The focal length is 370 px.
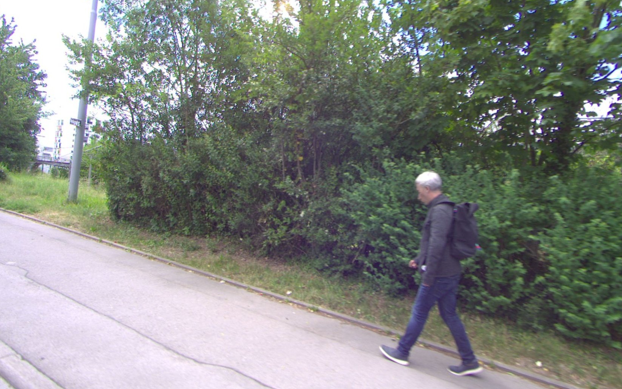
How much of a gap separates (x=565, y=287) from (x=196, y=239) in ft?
22.0

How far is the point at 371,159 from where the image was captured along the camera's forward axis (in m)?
5.88

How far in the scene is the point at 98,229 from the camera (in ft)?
28.4

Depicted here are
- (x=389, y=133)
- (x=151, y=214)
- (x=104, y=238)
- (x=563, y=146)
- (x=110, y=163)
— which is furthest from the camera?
(x=110, y=163)

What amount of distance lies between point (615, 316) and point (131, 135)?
9581 millimetres

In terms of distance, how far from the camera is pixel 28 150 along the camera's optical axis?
28926mm

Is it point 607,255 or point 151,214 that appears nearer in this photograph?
point 607,255

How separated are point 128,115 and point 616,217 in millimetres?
9583

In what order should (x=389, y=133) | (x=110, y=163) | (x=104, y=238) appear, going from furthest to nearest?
(x=110, y=163) > (x=104, y=238) > (x=389, y=133)

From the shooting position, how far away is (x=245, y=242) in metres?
7.33

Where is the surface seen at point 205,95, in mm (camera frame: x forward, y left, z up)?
(8718, 2429, 2206)

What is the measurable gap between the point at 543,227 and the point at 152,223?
7871 millimetres

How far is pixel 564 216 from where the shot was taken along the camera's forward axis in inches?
175

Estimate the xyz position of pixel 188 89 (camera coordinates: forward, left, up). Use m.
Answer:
(8.26, 2.69, 2.21)

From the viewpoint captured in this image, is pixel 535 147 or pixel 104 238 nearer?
pixel 535 147

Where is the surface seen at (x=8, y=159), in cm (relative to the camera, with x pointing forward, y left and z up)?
(2747, 2181, 239)

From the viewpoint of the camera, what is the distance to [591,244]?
4.12 m

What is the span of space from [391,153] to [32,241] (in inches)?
265

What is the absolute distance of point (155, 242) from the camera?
7705 mm

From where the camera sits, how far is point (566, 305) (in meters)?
4.16

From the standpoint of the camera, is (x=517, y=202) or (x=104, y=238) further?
(x=104, y=238)

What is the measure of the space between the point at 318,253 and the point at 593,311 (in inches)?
147

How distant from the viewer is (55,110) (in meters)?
24.4
